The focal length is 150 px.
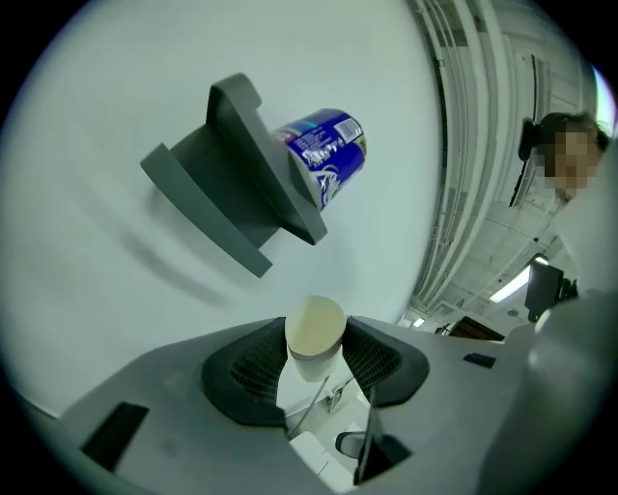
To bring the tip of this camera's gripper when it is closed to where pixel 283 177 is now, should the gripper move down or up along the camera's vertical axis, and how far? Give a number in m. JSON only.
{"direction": "up", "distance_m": 0.105}

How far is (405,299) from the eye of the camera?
83.37 inches

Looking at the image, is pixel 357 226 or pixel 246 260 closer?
pixel 246 260

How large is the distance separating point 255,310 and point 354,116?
42.8 cm

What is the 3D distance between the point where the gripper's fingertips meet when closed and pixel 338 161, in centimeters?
13.1

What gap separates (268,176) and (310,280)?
0.819 ft

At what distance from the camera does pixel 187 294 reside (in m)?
0.16

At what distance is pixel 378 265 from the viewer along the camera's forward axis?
568 millimetres

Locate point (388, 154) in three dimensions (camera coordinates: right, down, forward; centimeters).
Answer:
(22.1, -26.4, 34.7)

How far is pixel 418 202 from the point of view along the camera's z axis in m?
0.71

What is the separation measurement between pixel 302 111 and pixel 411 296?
4.09 metres

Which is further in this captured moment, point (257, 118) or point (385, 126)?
point (385, 126)

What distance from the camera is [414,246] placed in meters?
0.99

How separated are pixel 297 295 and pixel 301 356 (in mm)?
244

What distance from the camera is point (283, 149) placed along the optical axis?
0.305 ft

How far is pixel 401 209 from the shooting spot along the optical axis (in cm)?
53.7

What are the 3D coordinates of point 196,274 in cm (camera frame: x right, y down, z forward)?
(-15.4, 3.7, 16.5)

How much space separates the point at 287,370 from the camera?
418 mm

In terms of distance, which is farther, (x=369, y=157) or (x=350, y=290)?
(x=350, y=290)

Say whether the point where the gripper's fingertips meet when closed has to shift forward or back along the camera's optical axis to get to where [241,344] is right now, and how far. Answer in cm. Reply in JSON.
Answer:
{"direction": "back", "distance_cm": 5.9}

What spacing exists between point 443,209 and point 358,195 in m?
1.59

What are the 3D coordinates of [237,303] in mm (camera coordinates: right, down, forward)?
(-124, 95, 221)

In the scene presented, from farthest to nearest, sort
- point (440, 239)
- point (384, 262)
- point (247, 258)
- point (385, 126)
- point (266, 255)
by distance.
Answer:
point (440, 239)
point (384, 262)
point (385, 126)
point (266, 255)
point (247, 258)

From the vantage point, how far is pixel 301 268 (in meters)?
0.29

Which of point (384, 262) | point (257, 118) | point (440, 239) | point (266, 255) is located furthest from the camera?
point (440, 239)

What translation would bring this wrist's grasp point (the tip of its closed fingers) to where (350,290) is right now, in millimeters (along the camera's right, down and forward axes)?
(123, 95, 361)

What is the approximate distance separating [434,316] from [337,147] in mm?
4742
